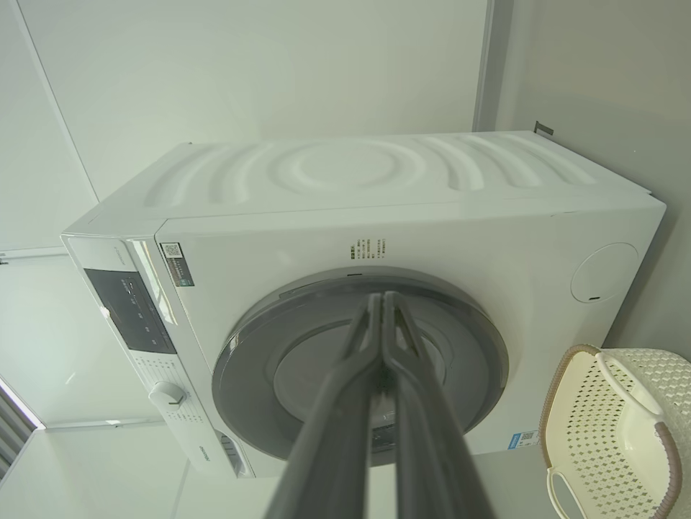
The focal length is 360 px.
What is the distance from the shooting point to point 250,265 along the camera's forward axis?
15.45 inches

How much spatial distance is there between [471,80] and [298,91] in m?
0.431

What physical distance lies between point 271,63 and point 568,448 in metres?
0.953

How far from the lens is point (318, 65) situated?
2.779 feet

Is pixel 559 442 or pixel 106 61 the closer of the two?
pixel 559 442

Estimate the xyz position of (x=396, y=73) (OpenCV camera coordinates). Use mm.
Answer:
(126, -457, 862)

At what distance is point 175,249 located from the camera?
15.22 inches

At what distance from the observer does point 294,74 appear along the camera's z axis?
2.792ft

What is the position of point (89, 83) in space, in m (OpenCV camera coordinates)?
(-0.580, -0.400, 0.854)

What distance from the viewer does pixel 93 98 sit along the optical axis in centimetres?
87.0

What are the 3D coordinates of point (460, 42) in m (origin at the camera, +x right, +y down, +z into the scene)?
(0.277, -0.525, 0.831)

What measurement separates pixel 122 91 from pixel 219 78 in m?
0.226

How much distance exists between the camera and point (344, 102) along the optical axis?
2.887 feet

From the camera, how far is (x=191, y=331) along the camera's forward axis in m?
0.446

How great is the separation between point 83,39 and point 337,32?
55.0 centimetres

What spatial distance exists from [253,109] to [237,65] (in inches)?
3.84

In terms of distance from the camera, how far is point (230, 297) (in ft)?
1.359

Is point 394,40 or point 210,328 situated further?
point 394,40

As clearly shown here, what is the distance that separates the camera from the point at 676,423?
0.317 meters

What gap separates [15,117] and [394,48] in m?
0.902
